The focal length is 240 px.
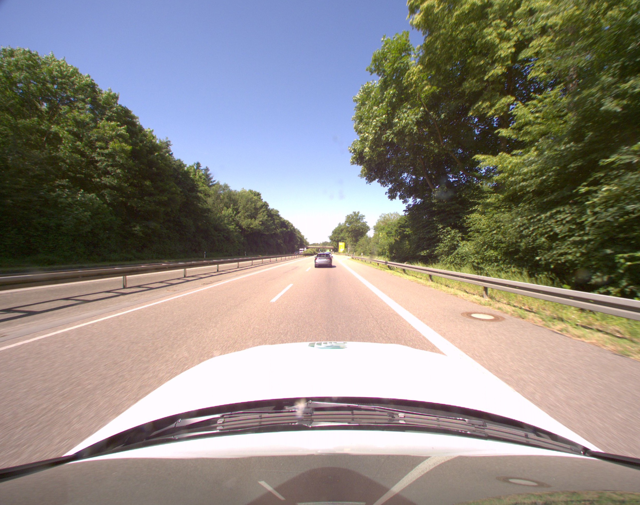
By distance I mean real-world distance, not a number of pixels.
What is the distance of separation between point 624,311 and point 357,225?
6350 cm

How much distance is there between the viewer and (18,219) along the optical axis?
18.3 m

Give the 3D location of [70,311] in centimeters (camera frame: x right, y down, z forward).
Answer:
(-671, 157, 632)

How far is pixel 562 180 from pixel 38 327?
44.1 ft

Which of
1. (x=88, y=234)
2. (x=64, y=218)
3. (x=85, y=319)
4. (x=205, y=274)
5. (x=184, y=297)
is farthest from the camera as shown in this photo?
(x=88, y=234)

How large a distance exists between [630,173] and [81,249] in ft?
112

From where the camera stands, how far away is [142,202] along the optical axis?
2888 centimetres

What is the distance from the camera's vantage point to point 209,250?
47.9 meters

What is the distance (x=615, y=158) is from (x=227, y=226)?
196 ft

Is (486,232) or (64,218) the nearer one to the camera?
(486,232)

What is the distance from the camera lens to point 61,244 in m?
20.8

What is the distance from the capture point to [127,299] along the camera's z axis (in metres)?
7.98

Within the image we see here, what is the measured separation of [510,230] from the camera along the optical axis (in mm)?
7964

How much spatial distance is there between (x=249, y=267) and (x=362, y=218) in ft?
168

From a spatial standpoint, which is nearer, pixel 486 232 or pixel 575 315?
pixel 575 315

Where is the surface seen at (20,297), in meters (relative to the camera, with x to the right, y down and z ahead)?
(-8.86, 1.35, 6.97)

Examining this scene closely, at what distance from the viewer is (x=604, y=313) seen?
410 cm

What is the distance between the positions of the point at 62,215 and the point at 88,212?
1.91m

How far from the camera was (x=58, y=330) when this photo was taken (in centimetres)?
493

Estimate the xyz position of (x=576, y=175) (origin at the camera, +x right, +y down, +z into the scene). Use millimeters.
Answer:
(6528, -1921, 6194)

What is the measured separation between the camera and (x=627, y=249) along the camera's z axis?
4.98 m

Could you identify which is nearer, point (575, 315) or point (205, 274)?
point (575, 315)

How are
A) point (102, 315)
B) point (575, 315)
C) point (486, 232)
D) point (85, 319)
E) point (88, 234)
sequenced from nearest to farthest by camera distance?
point (575, 315) < point (85, 319) < point (102, 315) < point (486, 232) < point (88, 234)
